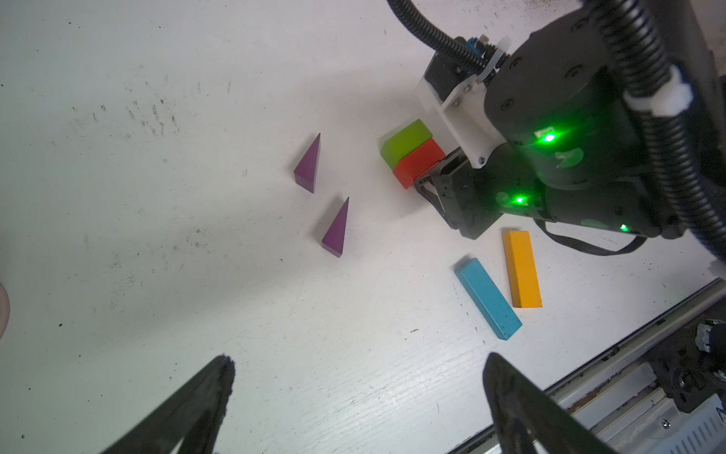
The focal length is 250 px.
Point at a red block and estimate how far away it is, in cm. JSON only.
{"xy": [427, 155], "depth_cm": 32.1}
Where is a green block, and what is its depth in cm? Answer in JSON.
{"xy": [414, 134], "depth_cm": 32.6}
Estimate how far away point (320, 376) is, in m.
0.268
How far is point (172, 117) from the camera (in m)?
0.316
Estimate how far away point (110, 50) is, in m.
0.326
